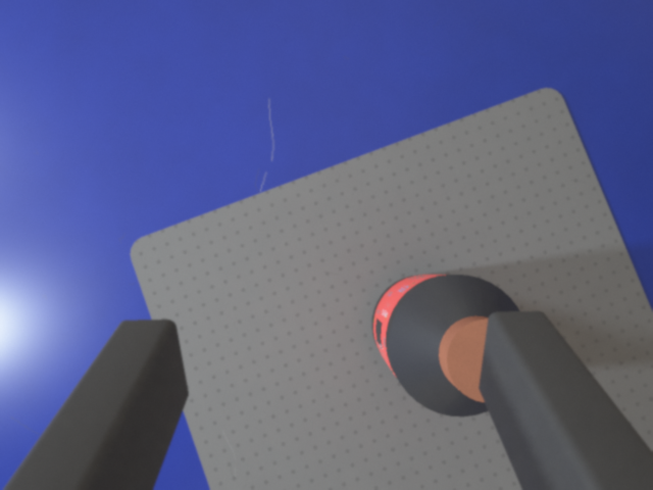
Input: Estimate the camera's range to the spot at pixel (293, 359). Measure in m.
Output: 0.300 m
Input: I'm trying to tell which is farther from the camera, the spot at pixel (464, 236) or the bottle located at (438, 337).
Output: the spot at pixel (464, 236)
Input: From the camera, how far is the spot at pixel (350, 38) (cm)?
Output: 31.6 cm
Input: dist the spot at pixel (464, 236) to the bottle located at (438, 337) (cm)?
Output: 13.0 cm
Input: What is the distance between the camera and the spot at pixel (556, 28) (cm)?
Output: 31.5 cm
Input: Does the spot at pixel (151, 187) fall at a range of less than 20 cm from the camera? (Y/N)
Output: N
